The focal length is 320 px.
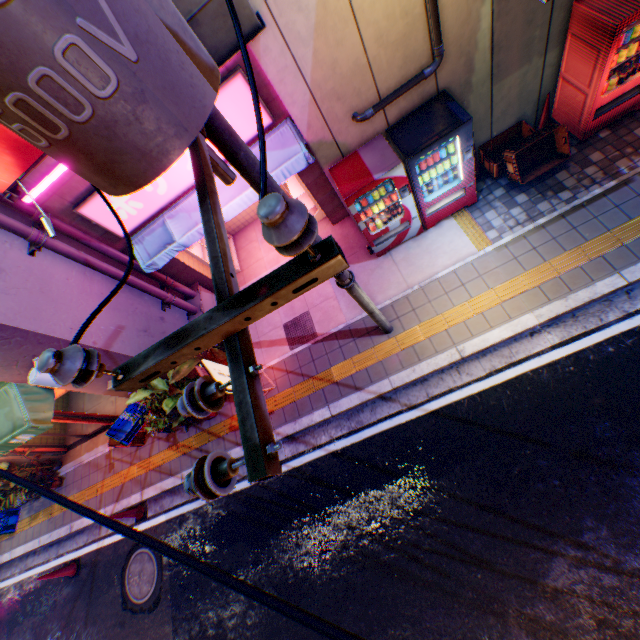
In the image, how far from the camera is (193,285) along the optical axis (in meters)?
8.29

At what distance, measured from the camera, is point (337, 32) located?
14.1 ft

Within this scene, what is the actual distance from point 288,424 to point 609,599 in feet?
17.8

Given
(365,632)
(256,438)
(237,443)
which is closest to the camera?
(256,438)

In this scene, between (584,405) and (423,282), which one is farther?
(423,282)

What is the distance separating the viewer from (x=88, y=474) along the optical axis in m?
9.16

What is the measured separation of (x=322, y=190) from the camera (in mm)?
7172

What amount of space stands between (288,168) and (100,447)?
940 cm

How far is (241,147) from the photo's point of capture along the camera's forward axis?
2541 mm

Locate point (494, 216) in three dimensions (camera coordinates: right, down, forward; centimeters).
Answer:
(351, -208, 644)

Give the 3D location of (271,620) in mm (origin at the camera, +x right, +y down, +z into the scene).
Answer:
(-903, 5594, 5957)

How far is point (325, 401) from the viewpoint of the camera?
670cm

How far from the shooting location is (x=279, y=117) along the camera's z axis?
550cm

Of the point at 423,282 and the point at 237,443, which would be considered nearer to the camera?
the point at 423,282

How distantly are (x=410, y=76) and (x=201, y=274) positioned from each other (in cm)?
609

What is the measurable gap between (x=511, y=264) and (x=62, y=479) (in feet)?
43.0

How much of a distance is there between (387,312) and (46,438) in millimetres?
10854

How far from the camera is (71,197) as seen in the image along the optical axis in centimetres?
556

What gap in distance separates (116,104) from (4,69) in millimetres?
278

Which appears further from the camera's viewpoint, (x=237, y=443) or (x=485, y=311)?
(x=237, y=443)

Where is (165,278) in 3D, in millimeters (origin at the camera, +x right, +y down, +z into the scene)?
(-3534, -949, 7320)

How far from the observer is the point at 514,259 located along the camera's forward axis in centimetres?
597

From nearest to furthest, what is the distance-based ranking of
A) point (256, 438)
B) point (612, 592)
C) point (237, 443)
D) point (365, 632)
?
point (256, 438)
point (612, 592)
point (365, 632)
point (237, 443)
